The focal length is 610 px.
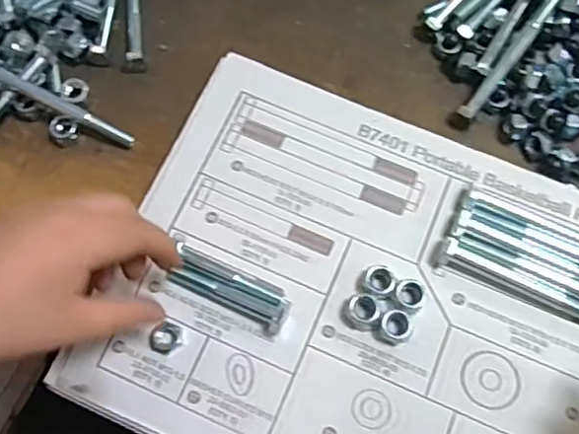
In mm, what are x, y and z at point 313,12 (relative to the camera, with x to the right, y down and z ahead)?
(17, -150, 448)

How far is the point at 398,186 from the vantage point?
0.375 m

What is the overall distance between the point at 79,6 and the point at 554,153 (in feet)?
1.099

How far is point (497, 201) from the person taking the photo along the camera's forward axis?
372mm

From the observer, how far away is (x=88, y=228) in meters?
0.271

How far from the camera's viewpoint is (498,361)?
1.121 feet

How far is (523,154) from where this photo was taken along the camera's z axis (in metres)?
0.409

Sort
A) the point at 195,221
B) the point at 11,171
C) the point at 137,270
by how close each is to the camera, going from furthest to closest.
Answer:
the point at 11,171 → the point at 195,221 → the point at 137,270

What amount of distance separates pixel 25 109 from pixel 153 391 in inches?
8.40

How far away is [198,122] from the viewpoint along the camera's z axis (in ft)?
1.262

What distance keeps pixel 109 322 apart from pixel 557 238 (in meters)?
0.254

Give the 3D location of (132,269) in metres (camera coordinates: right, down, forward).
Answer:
(-0.083, 0.028, 0.322)

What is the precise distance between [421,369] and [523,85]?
199mm

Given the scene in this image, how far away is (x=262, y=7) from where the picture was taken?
0.447 metres

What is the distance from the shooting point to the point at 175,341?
33.7 cm

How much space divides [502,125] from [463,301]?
0.443 feet

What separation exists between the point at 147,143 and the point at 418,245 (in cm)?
19.0

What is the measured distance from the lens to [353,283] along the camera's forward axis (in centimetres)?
35.3

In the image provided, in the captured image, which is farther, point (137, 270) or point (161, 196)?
point (161, 196)

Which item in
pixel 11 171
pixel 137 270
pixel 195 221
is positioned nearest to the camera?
pixel 137 270

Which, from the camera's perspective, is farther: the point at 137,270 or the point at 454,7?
the point at 454,7

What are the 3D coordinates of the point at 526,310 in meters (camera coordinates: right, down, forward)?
(0.135, 0.053, 0.353)

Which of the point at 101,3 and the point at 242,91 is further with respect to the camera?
the point at 101,3
